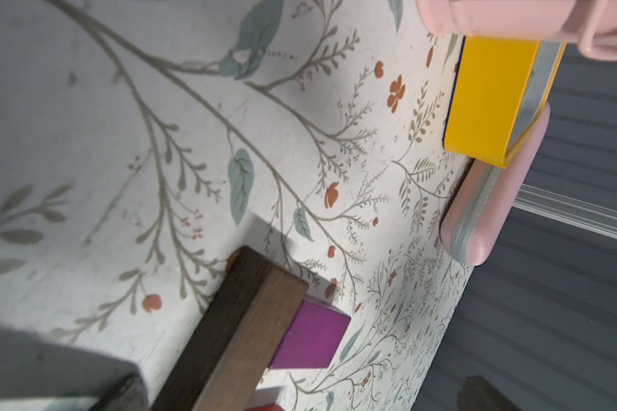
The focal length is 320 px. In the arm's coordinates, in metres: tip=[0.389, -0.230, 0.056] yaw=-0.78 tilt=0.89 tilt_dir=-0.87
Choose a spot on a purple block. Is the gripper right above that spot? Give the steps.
Purple block: pixel (309, 344)
Where the gripper would land: (250, 347)
Error right in the picture ≈ 0.032 m
Error up in the picture ≈ -0.031 m
Picture right, in the arm's axes = (cos(yaw), sin(yaw)) = (cos(-0.78), sin(-0.78)) = (0.711, -0.703)
Picture up, in the arm's axes = (-sin(yaw), cos(yaw)) = (0.703, 0.711)
Move = error right * picture right + error up * picture up = 0.032 * (0.711, -0.703) + (-0.031) * (0.703, 0.711) = (0.001, -0.045) m
New position = tip + move = (0.389, -0.230) + (0.001, -0.045) = (0.390, -0.275) m
Distance to move = sqrt(0.001^2 + (-0.045)^2) = 0.045 m
Lined up (within 0.02 m)? 0.045 >= 0.02, so no
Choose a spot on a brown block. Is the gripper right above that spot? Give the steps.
Brown block: pixel (211, 384)
Where the gripper would land: (250, 347)
Error right in the picture ≈ -0.016 m
Error up in the picture ≈ -0.002 m
Picture right, in the arm's axes = (cos(yaw), sin(yaw)) = (cos(-0.78), sin(-0.78)) = (0.711, -0.703)
Picture up, in the arm's axes = (-sin(yaw), cos(yaw)) = (0.703, 0.711)
Move = error right * picture right + error up * picture up = -0.016 * (0.711, -0.703) + (-0.002) * (0.703, 0.711) = (-0.013, 0.010) m
New position = tip + move = (0.389, -0.230) + (-0.013, 0.010) = (0.376, -0.220) m
Distance to move = sqrt((-0.013)^2 + 0.010^2) = 0.016 m
Lined up (within 0.02 m)? 0.016 < 0.02, so yes
